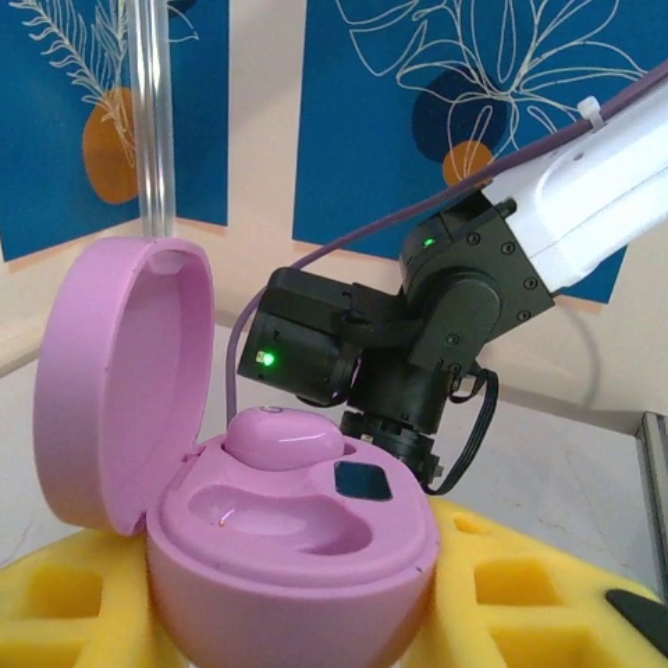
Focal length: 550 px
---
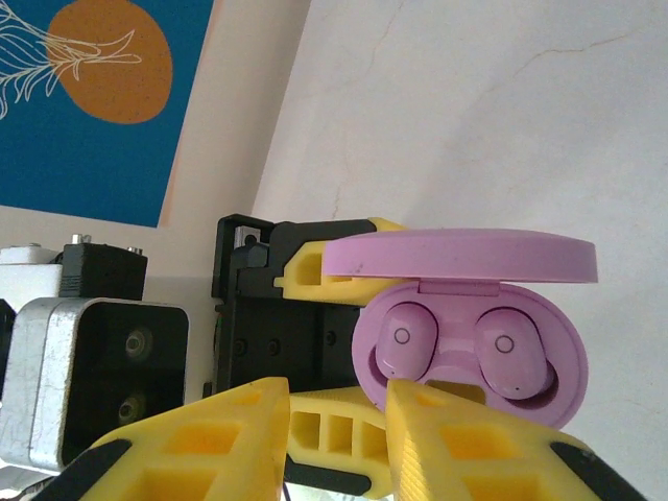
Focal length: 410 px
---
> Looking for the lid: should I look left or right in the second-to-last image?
left
